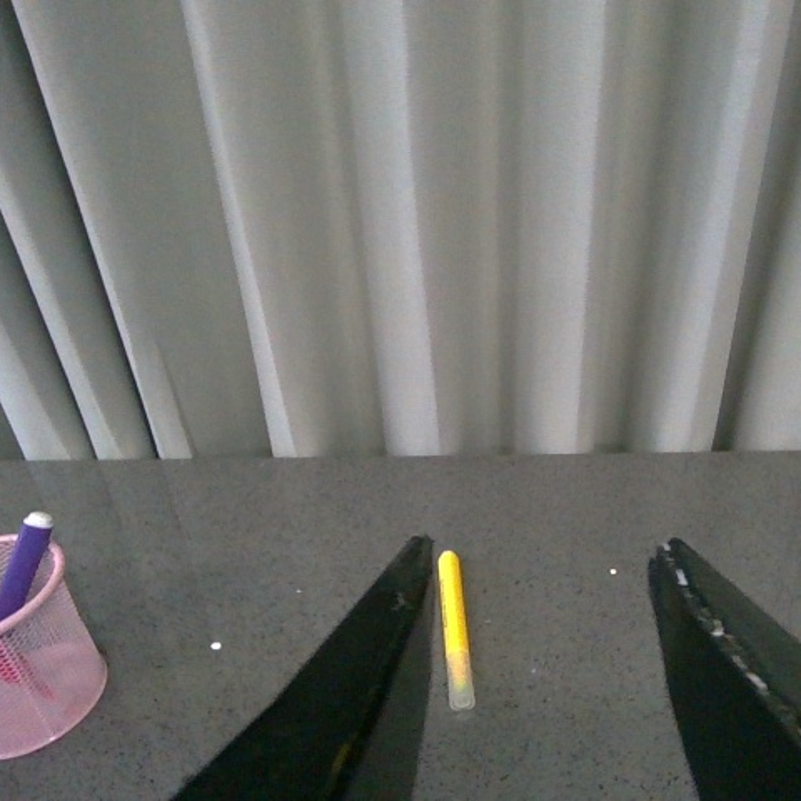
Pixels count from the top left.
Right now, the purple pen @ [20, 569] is 16.0 inches from the gripper tips.
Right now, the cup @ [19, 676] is 15.5 inches from the gripper tips.
